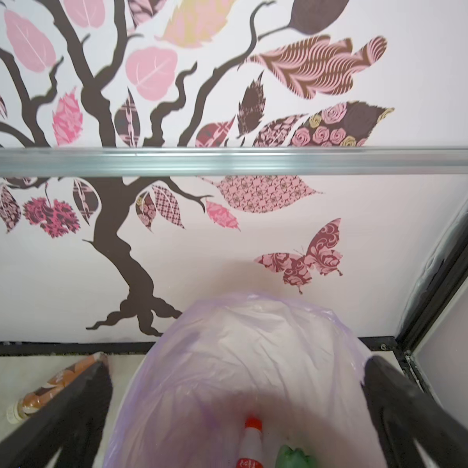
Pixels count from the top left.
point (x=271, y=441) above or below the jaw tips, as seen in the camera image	Below.
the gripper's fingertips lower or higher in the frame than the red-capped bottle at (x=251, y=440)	Higher.
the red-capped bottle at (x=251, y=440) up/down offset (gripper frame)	40.0 cm down.
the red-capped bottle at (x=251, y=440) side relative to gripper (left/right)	Right.
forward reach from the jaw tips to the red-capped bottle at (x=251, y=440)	17.0 cm.
